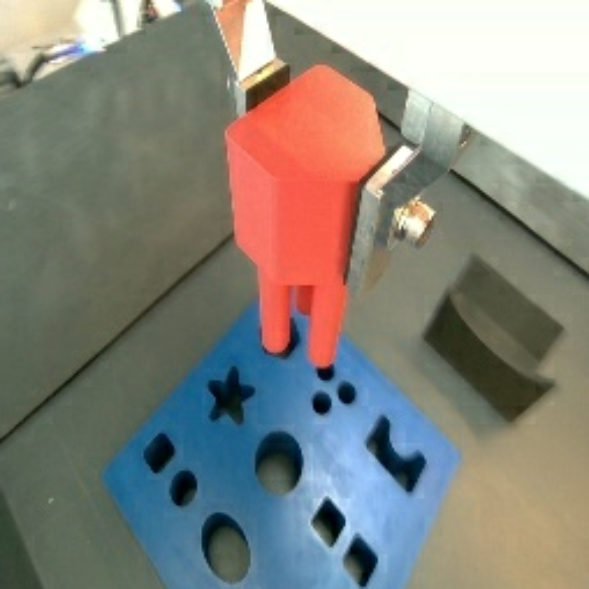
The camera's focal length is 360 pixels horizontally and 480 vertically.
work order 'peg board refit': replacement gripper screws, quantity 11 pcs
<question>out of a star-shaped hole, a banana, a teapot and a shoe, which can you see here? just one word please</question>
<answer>star</answer>
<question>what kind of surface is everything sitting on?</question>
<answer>it's a plain dark grey surface with raised grey walls around it.</answer>
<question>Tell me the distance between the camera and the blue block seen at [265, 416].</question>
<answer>Looks like 33.7cm.</answer>
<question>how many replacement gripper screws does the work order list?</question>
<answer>it lists 11 pcs.</answer>
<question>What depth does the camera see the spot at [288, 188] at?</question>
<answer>Roughly 12.1cm.</answer>
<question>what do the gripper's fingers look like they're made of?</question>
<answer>they look like they're made of metal.</answer>
